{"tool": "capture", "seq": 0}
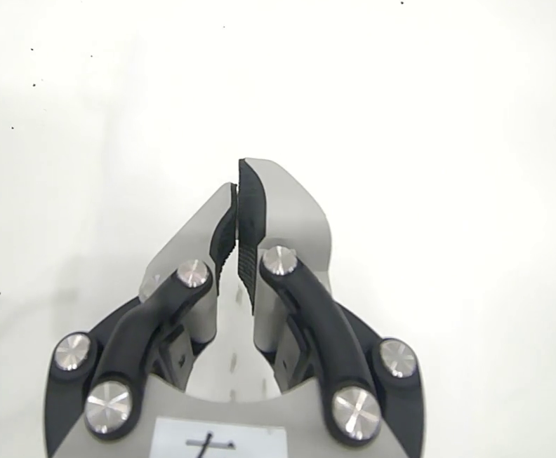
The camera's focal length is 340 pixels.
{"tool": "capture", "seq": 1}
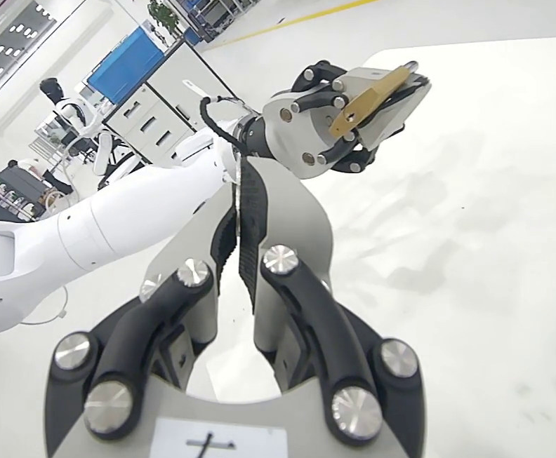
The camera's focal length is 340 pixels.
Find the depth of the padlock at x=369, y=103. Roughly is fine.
Roughly 193 mm
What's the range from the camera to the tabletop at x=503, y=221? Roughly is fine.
Roughly 334 mm
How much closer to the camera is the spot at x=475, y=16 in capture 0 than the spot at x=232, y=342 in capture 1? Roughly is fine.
252 mm
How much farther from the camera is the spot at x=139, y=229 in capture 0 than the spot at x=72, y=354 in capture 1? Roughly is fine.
92 mm
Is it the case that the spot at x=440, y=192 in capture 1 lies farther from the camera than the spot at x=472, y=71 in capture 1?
No
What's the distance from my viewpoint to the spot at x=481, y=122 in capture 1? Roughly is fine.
Roughly 406 mm
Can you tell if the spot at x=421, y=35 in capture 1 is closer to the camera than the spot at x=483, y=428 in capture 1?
No
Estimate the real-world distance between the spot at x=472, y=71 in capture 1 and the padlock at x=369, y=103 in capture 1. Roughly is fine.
Roughly 360 mm
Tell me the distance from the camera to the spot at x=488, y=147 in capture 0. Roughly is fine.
Roughly 207 mm
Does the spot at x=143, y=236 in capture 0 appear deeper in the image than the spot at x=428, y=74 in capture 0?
No
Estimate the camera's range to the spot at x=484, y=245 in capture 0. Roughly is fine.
Roughly 198 mm
